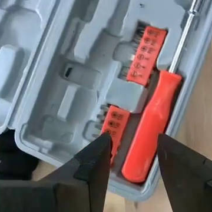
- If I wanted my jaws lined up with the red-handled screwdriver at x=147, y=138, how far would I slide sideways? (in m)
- Right: 0.012m.
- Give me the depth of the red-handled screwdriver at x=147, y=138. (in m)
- Approximately 0.145m.
